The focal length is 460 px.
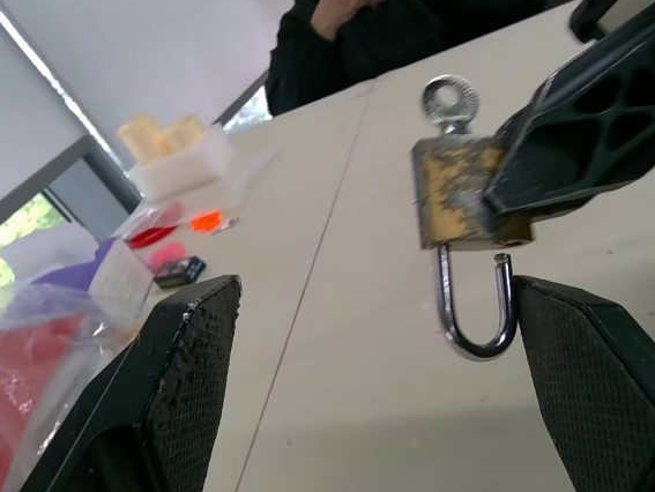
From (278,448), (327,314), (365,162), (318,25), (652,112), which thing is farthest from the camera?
(318,25)

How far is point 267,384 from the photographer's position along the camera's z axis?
0.277m

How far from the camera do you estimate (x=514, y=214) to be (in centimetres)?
9.6

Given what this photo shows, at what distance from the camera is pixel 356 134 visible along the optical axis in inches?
20.94

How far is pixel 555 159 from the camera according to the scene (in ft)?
0.310

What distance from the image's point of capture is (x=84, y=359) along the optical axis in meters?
0.299

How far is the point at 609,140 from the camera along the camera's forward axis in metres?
0.092

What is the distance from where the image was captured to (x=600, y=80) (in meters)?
0.089

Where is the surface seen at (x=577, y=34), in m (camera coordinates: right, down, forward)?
(0.068, -0.058, 0.125)

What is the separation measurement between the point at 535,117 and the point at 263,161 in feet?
1.707

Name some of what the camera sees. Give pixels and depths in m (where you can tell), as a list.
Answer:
- brass padlock [458,202]: 0.099 m
- silvery shackle [474,312]

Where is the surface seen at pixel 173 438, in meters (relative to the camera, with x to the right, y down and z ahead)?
(-0.022, 0.027, 0.064)

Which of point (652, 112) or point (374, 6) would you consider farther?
point (374, 6)

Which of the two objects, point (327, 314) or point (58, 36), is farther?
point (58, 36)

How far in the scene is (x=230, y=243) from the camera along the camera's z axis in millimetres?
448

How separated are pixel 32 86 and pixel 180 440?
3.127 feet

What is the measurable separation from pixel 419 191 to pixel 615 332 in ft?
0.162

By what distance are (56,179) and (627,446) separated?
976mm
